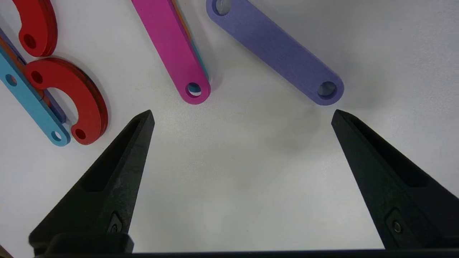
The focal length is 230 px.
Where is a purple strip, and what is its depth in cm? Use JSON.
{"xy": [275, 50], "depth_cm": 12.3}
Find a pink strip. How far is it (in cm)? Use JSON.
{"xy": [172, 47], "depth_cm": 13.0}
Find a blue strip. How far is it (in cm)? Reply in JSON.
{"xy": [30, 104], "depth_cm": 17.7}
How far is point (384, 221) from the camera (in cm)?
8.3
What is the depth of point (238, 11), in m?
0.12
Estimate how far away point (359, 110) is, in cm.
12.9
